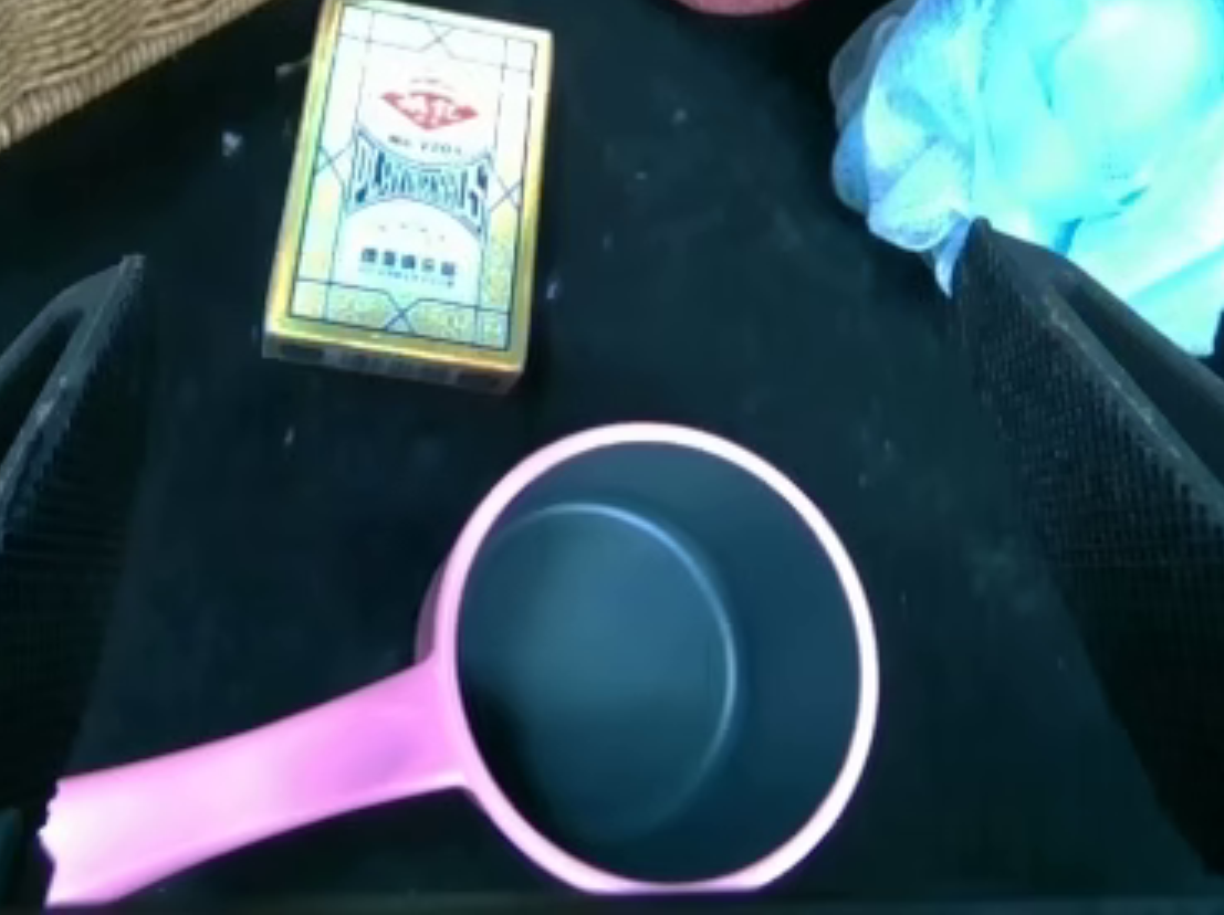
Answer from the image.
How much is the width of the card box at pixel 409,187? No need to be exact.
About 6 centimetres.

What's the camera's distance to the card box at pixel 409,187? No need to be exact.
I'd estimate 26 centimetres.

